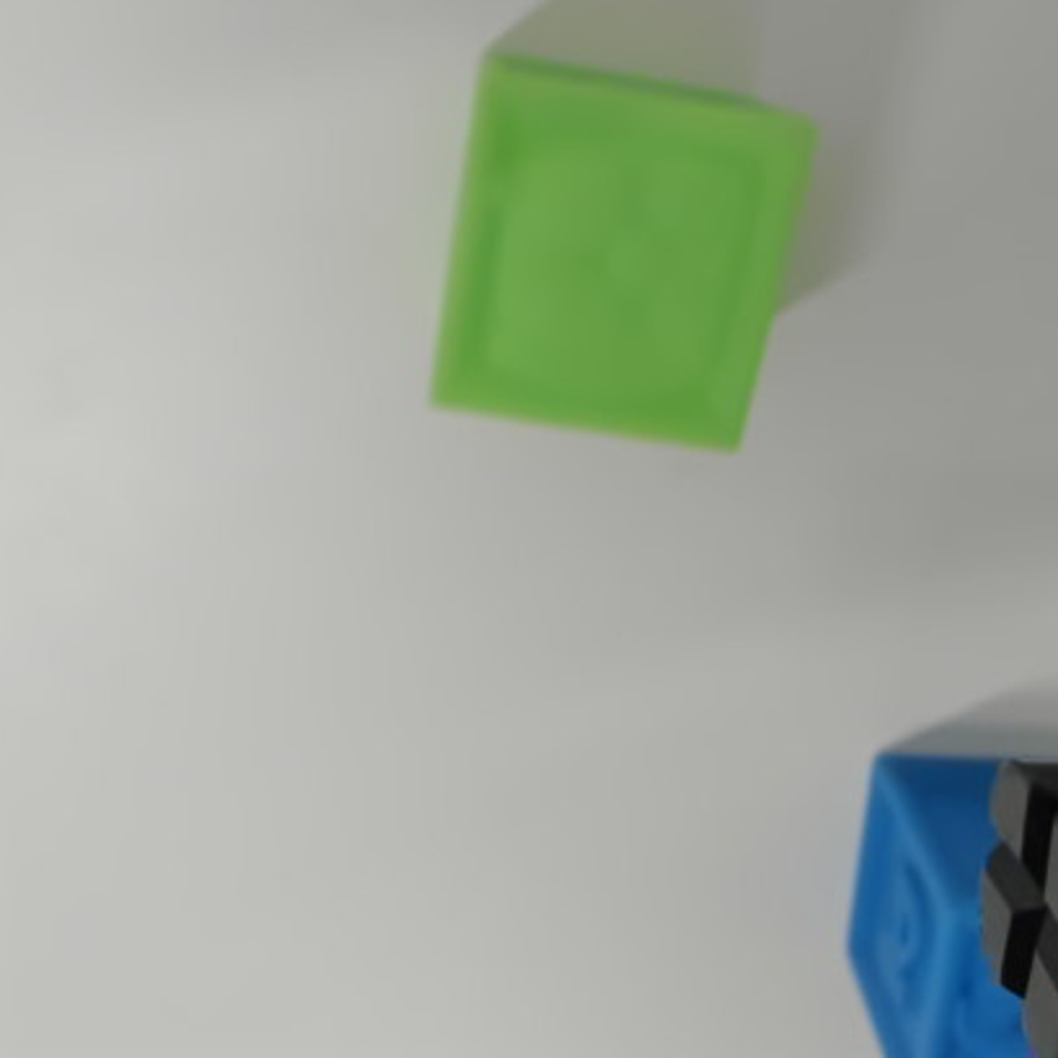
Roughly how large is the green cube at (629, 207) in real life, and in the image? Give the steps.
Physical span ≈ 5.6 cm
Endpoints: (591, 427), (652, 82)
Apparent span = √((652 - 591)² + (427 - 82)²) = 350 px
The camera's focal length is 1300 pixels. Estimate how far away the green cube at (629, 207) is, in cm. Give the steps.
Depth = focal length · physical span / apparent span = 1300 · 5.6 / 350 = 20.8 cm
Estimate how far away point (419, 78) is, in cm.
25.1
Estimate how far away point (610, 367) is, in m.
0.21
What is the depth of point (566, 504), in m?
0.28
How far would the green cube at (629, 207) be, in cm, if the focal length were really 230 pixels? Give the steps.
Depth = focal length · physical span / apparent span = 230 · 5.6 / 350 = 3.7 cm
